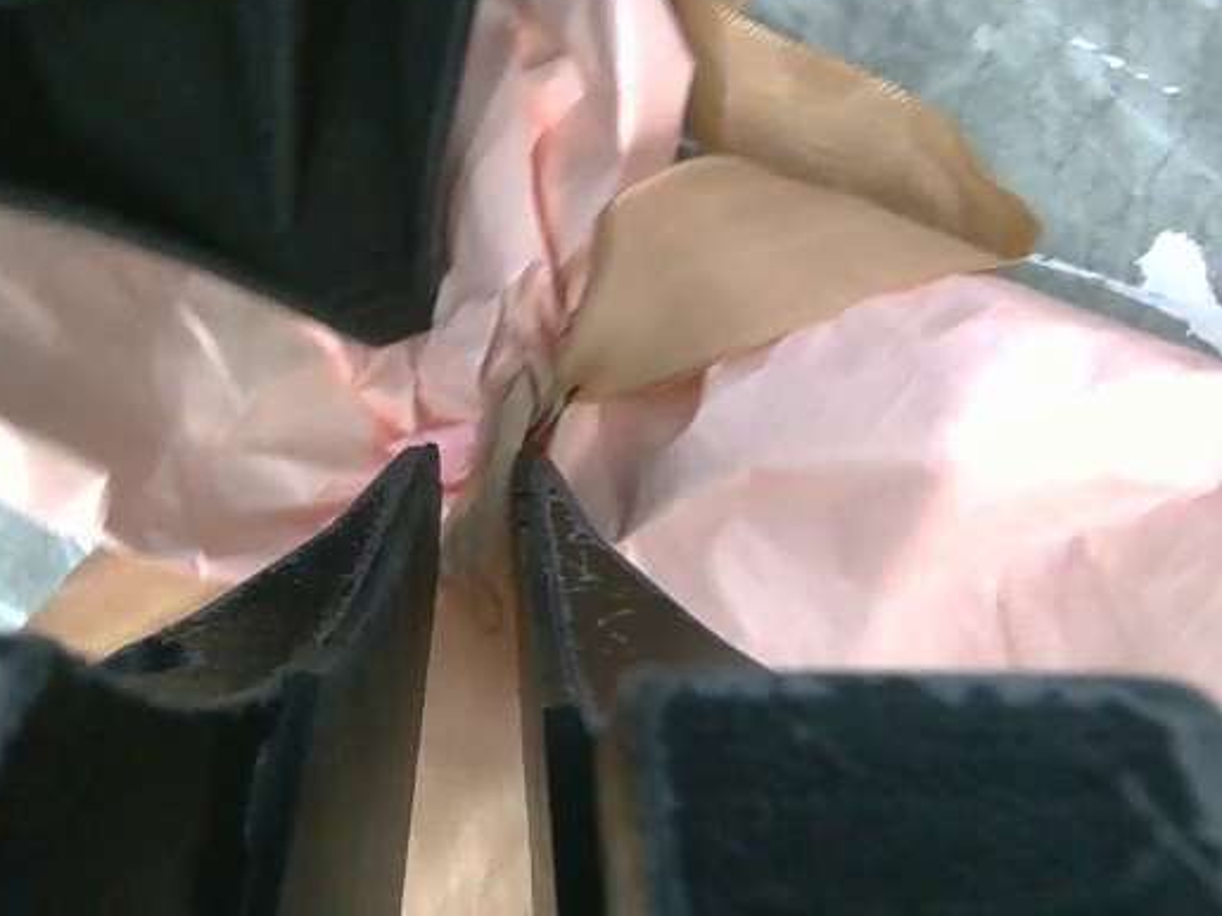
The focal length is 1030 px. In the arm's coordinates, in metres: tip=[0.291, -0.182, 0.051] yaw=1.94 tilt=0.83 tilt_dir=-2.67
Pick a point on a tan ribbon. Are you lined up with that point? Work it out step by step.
Tan ribbon: pixel (845, 210)
Going straight down, the gripper lands at: (485, 463)
Gap right in the image ≈ 0.054 m
Gap up in the image ≈ 0.039 m
Image right, in the arm's axes = (cos(yaw), sin(yaw)) = (cos(1.94), sin(1.94)) = (-0.361, 0.933)
Image up, in the arm's axes = (-sin(yaw), cos(yaw)) = (-0.933, -0.361)
Move = gap right × image right + gap up × image up = 0.054 × (-0.361, 0.933) + 0.039 × (-0.933, -0.361) = (-0.056, 0.036) m
New position = tip + move = (0.291, -0.182) + (-0.056, 0.036) = (0.235, -0.146) m
Length of the move = √((-0.056)² + 0.036²) = 0.067 m
Lined up (within 0.02 m)? 0.067 ≥ 0.02, so no
